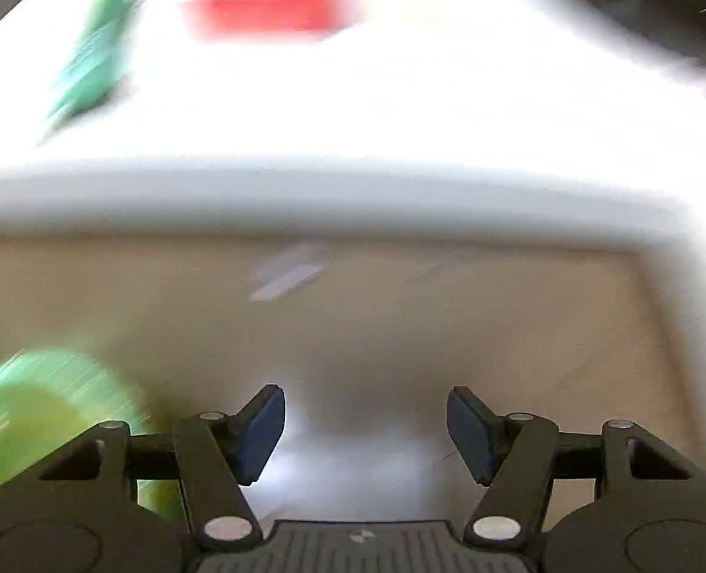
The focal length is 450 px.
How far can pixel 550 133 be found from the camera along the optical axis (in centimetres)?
24.3

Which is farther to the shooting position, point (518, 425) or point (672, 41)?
point (672, 41)

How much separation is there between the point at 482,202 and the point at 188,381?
202mm

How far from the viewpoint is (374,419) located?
0.824 ft

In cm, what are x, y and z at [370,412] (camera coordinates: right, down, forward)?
(1.0, 7.2, 25.2)

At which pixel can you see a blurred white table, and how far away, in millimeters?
(356, 118), 225 millimeters

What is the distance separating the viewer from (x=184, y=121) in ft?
0.699

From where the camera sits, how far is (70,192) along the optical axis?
0.224 m

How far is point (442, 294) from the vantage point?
0.290 metres

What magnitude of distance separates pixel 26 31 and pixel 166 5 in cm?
13.4

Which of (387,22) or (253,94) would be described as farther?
(387,22)

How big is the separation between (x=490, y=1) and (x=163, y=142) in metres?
0.316

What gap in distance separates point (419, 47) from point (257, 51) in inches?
4.20

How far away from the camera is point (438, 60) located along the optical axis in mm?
267

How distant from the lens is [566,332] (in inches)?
10.90

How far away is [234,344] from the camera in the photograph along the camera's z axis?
0.873ft

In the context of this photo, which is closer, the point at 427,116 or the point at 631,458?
the point at 631,458

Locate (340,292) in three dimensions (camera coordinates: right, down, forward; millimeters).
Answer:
(-8, 4, 287)
